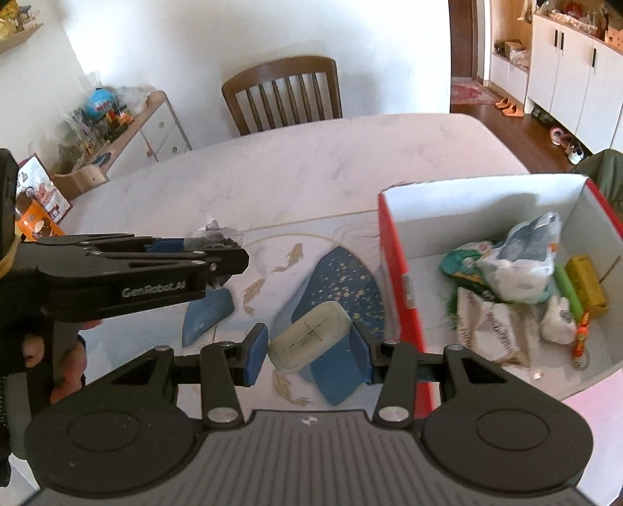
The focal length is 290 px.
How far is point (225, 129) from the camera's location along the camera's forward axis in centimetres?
124.1

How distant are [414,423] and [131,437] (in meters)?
0.060

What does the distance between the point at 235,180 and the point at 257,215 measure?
118 mm

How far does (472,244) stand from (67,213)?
97.8 cm

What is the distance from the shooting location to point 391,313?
0.956 feet

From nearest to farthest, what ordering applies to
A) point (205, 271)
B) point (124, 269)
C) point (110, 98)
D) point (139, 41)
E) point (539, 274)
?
point (124, 269)
point (205, 271)
point (539, 274)
point (139, 41)
point (110, 98)

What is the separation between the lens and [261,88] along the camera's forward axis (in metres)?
1.011

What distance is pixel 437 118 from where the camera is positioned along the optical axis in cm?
51.4

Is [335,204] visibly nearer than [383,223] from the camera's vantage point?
No

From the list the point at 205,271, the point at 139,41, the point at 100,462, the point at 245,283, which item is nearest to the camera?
the point at 100,462

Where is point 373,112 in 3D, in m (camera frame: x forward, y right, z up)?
(1.201, 0.297, 0.680)

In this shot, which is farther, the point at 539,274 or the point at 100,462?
the point at 539,274

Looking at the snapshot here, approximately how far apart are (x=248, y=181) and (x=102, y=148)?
78.3 centimetres

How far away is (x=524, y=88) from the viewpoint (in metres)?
1.649

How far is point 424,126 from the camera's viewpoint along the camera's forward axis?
50.3 cm

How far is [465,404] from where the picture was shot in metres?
0.054

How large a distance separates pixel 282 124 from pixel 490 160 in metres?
0.935

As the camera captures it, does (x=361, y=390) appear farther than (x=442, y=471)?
Yes

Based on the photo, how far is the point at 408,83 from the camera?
1.078 m

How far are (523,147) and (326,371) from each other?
7.155 ft

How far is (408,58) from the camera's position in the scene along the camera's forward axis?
0.982 metres

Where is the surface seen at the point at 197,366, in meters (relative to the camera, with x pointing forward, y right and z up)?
(0.084, -0.036, -0.034)

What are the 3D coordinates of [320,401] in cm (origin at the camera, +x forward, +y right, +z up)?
(25.8, 1.1, -13.7)
